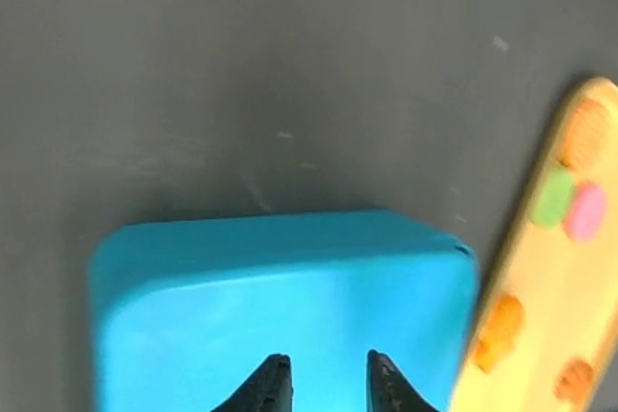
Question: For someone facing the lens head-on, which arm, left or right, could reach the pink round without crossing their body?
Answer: left

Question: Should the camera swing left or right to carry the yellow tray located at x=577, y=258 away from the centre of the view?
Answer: left

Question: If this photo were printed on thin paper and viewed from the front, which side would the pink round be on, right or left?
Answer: right

